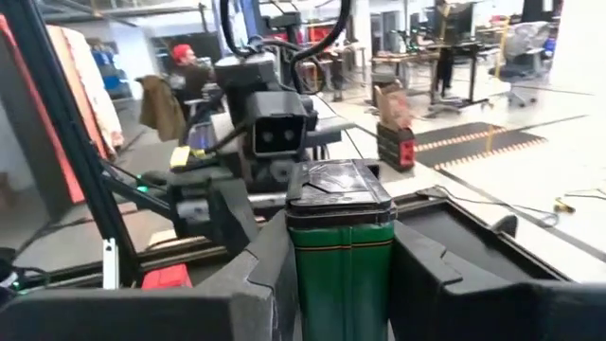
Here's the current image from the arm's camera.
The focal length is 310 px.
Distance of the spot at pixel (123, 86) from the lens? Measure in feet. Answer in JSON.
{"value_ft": 14.3}

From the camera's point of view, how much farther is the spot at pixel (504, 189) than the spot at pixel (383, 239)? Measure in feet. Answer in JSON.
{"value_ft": 8.0}

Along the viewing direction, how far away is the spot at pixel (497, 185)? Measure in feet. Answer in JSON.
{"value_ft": 8.5}

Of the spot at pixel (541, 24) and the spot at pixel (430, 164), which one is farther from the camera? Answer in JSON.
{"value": "spot at pixel (541, 24)"}

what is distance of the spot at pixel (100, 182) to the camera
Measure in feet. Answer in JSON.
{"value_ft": 1.9}

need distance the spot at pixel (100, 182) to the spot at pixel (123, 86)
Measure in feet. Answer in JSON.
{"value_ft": 15.0}

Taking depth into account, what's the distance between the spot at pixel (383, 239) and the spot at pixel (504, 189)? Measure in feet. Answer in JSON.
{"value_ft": 9.6}

